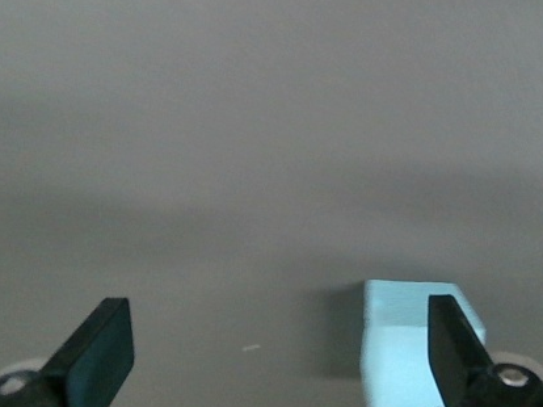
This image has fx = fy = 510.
What is the forward (approach-axis) distance from the jaw tips to the light blue block at (404, 355)?
Answer: Approx. 4.6 inches
what's the side-to-side gap from the fingers to the light blue block at (404, 355)
Answer: 2.4 inches right
What is the vertical displacement of the light blue block at (404, 355) from the gripper axis in the gripper's frame?
Answer: 2.8 inches down
